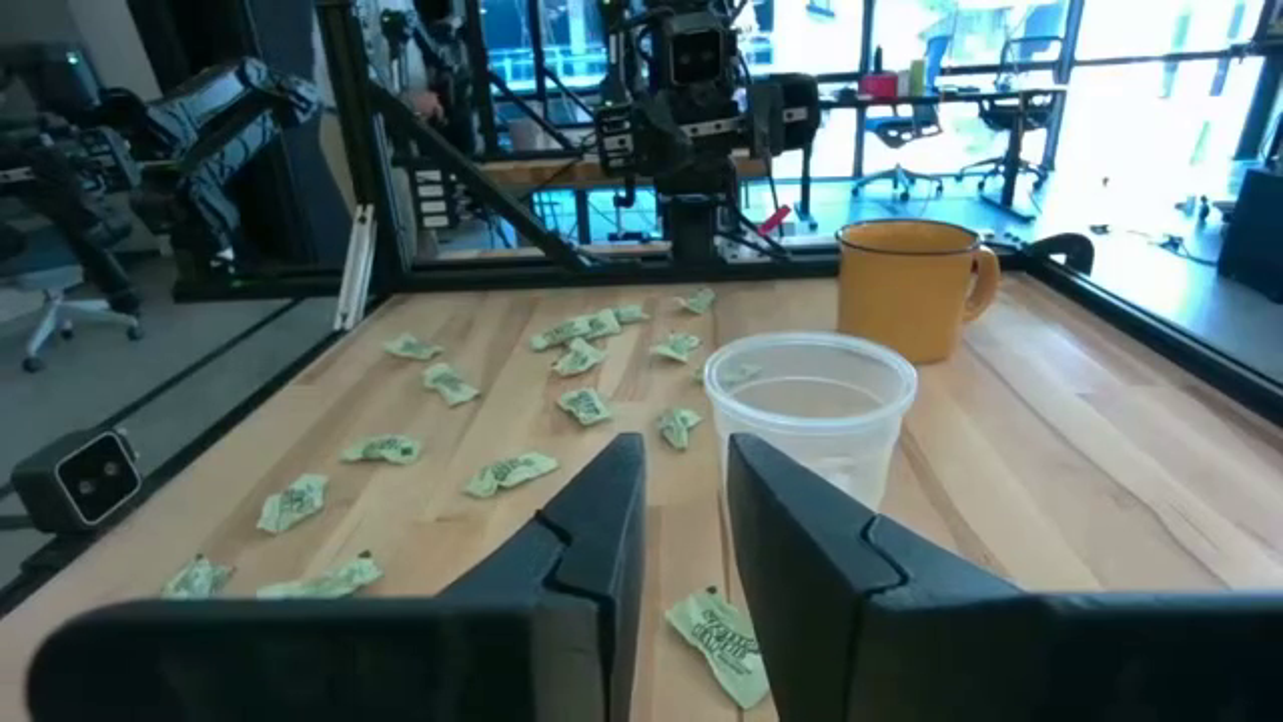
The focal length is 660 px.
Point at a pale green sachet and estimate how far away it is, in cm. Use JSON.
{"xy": [357, 572], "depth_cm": 33.1}
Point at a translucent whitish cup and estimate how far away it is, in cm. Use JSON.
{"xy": [808, 390], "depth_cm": 38.5}
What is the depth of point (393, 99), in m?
0.702
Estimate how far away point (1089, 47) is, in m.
3.865
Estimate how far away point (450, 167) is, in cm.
73.8
